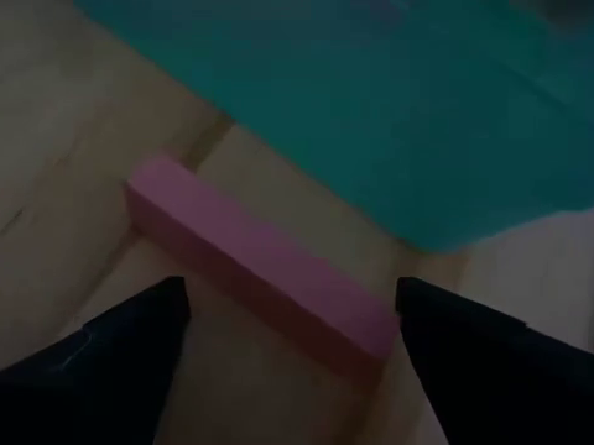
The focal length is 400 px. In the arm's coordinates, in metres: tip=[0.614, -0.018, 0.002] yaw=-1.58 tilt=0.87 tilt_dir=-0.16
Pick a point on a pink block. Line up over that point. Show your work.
Pink block: pixel (262, 275)
Spot straight below the gripper: (293, 292)
Offset right in the picture ≈ -0.012 m
Offset up in the picture ≈ -0.003 m
Picture right, in the arm's axes = (cos(yaw), sin(yaw)) = (cos(-1.58), sin(-1.58)) = (-0.009, -1.000)
Picture up, in the arm's axes = (-sin(yaw), cos(yaw)) = (1.000, -0.009)
Move = offset right × picture right + offset up × picture up = -0.012 × (-0.009, -1.000) + (-0.003) × (1.000, -0.009) = (-0.003, 0.012) m
New position = tip + move = (0.614, -0.018) + (-0.003, 0.012) = (0.611, -0.006) m
Distance to move = √((-0.003)² + 0.012²) = 0.012 m
Lined up before moving (within 0.02 m)? 0.012 < 0.02, so yes
